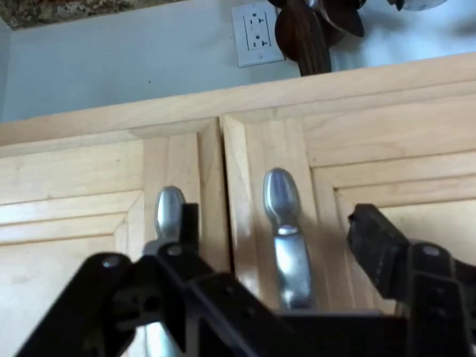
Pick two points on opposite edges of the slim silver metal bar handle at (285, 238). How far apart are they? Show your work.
Actual size: about 1.1 cm
Endpoints: (273, 241), (303, 236)
Apparent size = sqrt((303 - 273)^2 + (241 - 236)^2) = 30 px
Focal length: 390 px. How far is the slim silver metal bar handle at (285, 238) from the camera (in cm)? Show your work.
Depth = focal length * actual size / apparent size = 390 * 1.1 / 30 = 14.3 cm
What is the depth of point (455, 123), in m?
0.182
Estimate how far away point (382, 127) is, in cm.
18.5
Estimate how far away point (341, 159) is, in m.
0.176
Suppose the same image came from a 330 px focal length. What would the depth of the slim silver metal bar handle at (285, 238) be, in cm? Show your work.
Depth = focal length * actual size / apparent size = 330 * 1.1 / 30 = 12.1 cm
